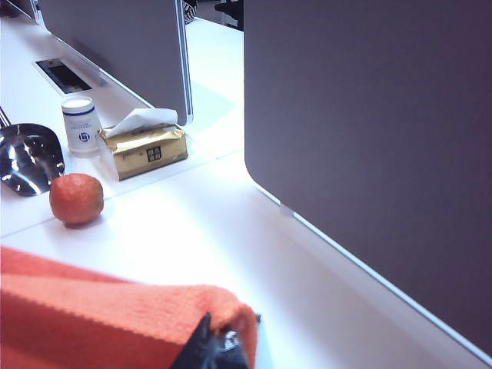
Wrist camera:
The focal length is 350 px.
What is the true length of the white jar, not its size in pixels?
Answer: Around 11.2 centimeters, longest side.
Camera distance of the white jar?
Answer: It's about 64.7 centimeters away.
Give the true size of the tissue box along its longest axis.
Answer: Approximately 15.6 centimeters.
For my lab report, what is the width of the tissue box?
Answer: 7.6 centimeters or so.
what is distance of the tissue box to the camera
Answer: Roughly 60.3 centimeters from the viewpoint.
